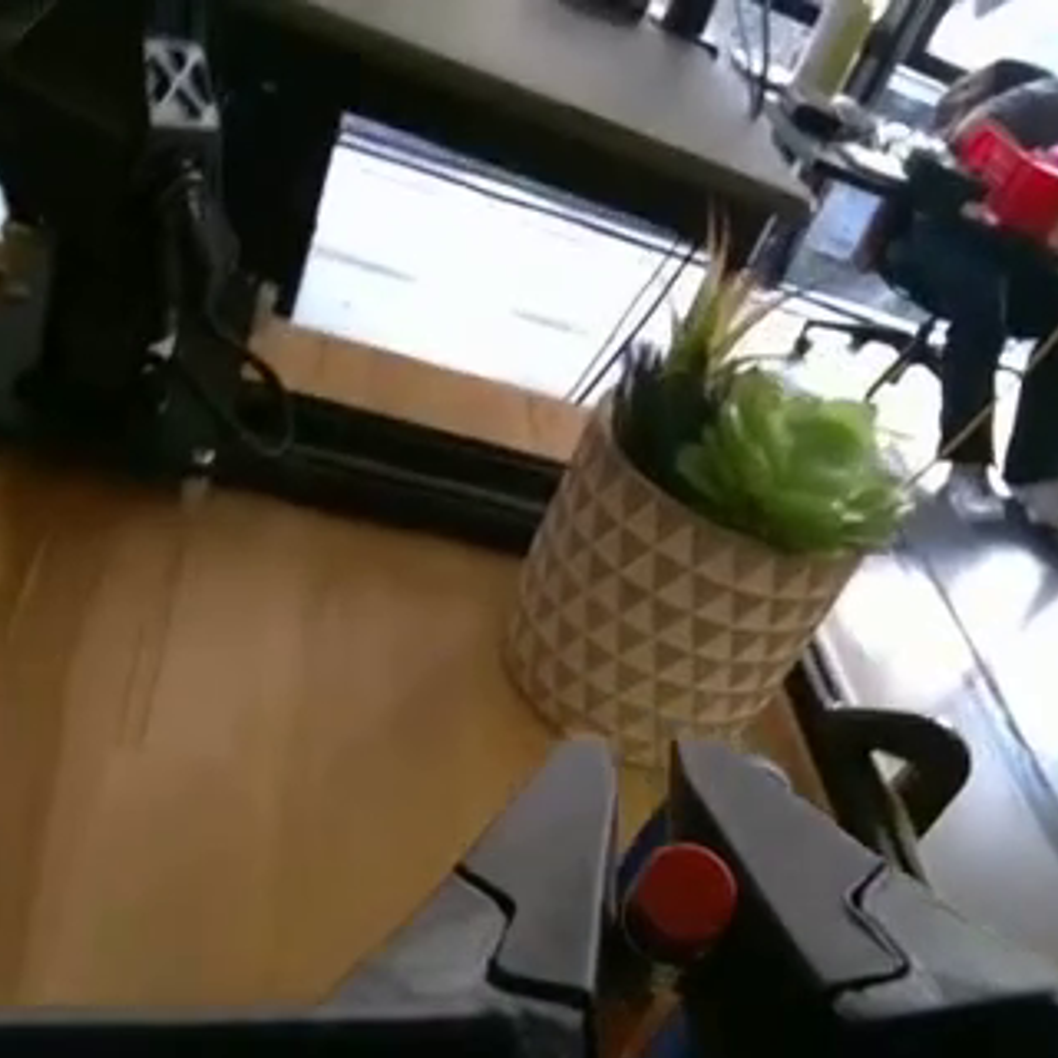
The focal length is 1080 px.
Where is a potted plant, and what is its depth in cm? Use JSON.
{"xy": [729, 497], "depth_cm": 40.1}
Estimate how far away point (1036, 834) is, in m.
1.961
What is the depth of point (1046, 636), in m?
2.575
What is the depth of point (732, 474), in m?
0.399
